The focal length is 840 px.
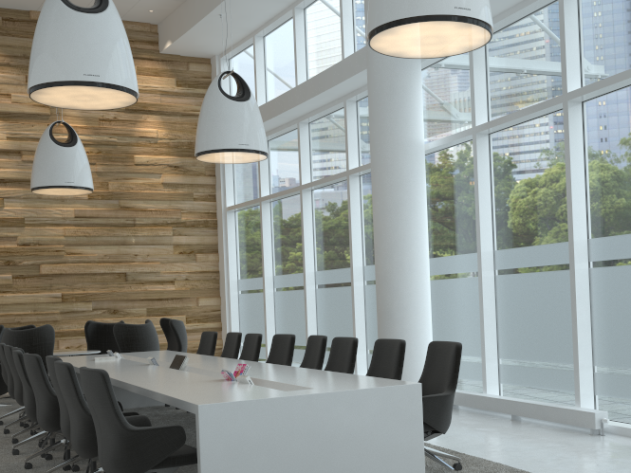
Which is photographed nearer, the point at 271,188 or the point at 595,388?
the point at 595,388

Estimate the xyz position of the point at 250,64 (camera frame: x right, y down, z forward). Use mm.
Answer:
(-1167, -3140, 15885)

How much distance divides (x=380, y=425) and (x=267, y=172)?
10.3 metres

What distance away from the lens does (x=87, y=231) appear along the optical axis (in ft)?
51.6

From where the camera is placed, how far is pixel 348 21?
41.1 ft

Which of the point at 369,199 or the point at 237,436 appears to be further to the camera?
the point at 369,199

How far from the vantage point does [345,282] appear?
12745 mm

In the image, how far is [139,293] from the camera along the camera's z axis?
1598 centimetres

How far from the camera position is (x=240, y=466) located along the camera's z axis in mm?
4900

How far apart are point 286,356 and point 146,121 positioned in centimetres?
873

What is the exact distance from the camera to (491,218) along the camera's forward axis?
941cm

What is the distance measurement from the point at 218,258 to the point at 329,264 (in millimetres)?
4002

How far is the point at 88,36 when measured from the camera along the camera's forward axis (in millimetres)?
6998

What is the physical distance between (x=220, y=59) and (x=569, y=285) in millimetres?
10322

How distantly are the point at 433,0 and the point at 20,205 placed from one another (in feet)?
38.0

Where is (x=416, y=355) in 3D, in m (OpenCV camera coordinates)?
(1.17, 1.40, 9.71)

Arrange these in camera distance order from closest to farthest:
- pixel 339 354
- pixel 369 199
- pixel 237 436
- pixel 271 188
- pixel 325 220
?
1. pixel 237 436
2. pixel 339 354
3. pixel 369 199
4. pixel 325 220
5. pixel 271 188

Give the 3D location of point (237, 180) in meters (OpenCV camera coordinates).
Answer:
(-1.48, -1.06, 16.42)

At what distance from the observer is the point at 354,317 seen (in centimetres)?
1216

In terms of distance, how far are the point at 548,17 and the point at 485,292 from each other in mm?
2978

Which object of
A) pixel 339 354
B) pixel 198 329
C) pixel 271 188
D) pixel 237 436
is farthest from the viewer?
pixel 198 329

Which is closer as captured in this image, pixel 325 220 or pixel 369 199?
pixel 369 199

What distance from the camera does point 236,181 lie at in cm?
1645
